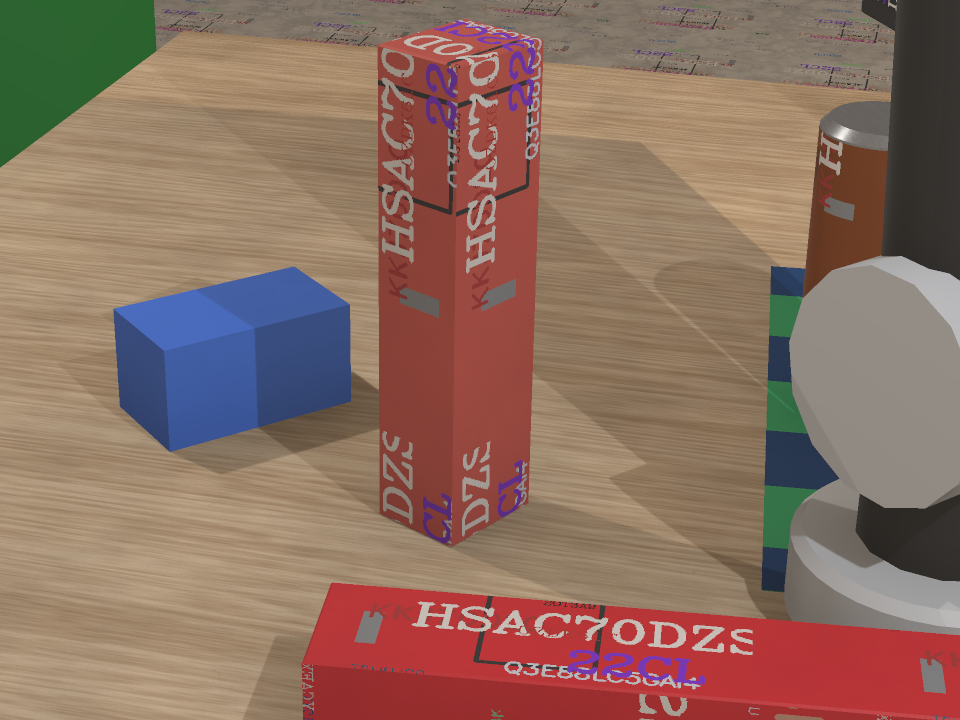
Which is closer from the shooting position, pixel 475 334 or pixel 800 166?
pixel 475 334

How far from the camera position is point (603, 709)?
61.6cm

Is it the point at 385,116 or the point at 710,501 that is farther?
the point at 710,501

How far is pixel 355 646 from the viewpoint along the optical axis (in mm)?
631

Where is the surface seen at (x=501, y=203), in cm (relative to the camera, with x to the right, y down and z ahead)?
(0.8, -5.7, 71.6)

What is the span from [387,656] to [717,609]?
15.1 cm

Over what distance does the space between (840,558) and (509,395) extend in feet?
0.473

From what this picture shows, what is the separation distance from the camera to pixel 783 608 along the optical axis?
0.724m

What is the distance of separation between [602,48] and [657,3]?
32.7 centimetres

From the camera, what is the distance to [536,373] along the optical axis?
89.7cm

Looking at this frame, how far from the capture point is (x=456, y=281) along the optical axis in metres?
0.709

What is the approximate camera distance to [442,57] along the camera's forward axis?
68.3cm

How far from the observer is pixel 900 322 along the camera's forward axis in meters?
0.634

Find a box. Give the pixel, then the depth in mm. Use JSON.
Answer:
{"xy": [457, 274], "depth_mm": 708}

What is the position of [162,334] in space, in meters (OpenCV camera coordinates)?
(-0.132, -0.011, 0.817)

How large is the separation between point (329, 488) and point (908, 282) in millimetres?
272

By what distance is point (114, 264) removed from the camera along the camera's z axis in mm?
1001

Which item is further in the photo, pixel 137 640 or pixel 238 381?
pixel 238 381
